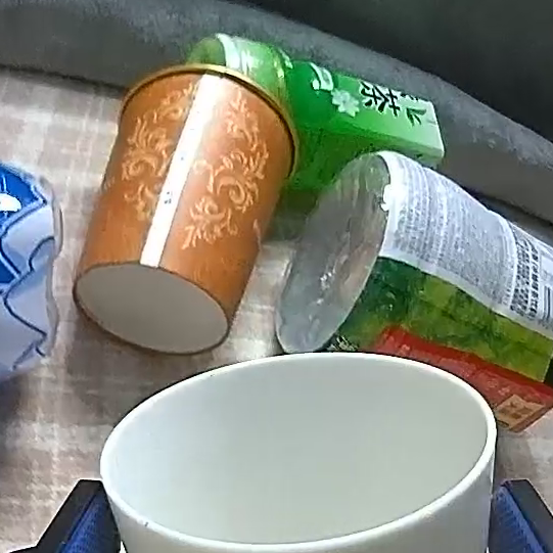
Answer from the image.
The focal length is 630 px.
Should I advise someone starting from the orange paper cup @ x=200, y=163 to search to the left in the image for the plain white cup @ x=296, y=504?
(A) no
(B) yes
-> (A) no
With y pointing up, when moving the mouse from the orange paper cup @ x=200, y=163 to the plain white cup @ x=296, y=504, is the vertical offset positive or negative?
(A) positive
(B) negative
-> (B) negative
